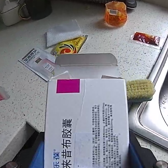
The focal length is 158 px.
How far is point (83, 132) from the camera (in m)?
0.102
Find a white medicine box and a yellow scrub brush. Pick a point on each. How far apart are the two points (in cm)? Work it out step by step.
White medicine box: at (87, 137), depth ≈ 10.1 cm
Yellow scrub brush: at (140, 89), depth ≈ 25.1 cm
Difference in the image plane ≈ 9.5 cm
Depth difference = 25.1 − 10.1 = 15.0 cm
Total distance = √(difference in the image plane² + depth difference²) = √(9.5² + 15.0²) = 17.8 cm
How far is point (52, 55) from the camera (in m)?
0.381
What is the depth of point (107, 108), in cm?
11.0
